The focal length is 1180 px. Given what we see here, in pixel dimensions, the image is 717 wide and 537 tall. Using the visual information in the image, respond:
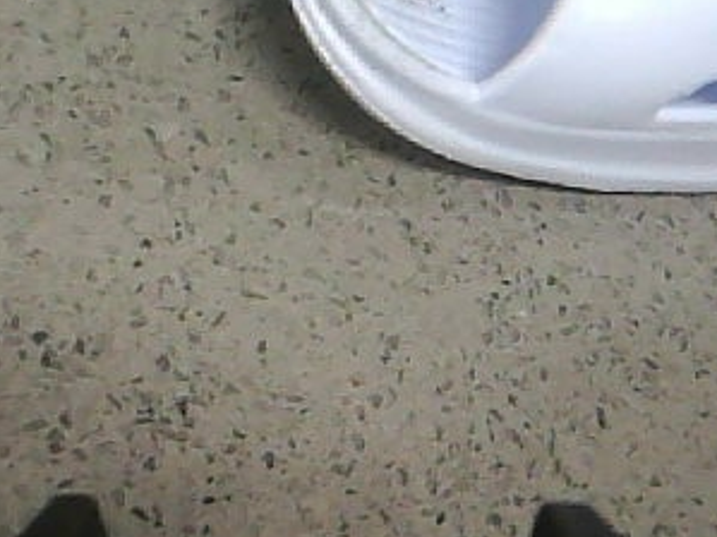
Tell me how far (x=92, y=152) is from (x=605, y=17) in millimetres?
96

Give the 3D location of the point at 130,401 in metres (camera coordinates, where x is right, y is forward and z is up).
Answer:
(-0.039, 0.201, -0.023)

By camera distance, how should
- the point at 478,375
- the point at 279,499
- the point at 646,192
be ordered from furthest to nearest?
the point at 646,192 > the point at 478,375 > the point at 279,499

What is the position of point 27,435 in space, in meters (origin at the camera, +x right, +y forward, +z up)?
(-0.054, 0.193, -0.027)

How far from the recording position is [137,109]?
22.1 cm

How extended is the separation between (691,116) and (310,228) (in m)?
0.078

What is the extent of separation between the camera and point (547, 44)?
21.4 cm

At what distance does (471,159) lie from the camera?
0.749ft

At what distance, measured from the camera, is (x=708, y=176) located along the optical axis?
0.825ft

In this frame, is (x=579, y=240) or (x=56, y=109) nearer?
(x=56, y=109)

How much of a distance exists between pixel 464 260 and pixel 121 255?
6.8 centimetres

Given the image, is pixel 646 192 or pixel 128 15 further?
pixel 646 192

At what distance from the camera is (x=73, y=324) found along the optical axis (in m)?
0.202

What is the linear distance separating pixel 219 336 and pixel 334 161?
0.146ft

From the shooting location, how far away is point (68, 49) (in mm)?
220

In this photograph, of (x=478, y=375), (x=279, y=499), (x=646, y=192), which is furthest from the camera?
(x=646, y=192)

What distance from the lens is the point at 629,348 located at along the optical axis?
0.794 feet

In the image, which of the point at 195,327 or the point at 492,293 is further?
the point at 492,293

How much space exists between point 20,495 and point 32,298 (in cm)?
3.3

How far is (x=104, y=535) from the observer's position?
0.101 meters

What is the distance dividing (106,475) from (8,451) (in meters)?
0.016

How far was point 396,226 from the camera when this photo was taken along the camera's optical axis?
23.2 centimetres

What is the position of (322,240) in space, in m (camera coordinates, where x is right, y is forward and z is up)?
(-0.007, 0.225, 0.005)
